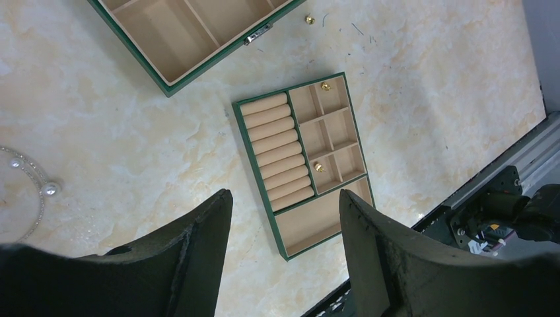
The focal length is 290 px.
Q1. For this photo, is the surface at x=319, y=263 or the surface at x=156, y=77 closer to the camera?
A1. the surface at x=156, y=77

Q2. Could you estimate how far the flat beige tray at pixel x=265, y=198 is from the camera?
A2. about 14.4 inches

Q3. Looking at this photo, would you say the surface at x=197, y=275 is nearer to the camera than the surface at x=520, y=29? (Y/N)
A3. Y

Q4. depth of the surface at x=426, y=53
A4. about 18.2 inches

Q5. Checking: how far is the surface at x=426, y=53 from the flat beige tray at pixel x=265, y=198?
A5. about 13.9 inches

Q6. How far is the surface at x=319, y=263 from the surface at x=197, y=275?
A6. about 14.3 inches

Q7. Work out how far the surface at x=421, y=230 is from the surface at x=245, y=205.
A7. about 12.8 inches

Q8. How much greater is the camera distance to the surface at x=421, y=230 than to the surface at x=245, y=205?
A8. about 4.9 inches

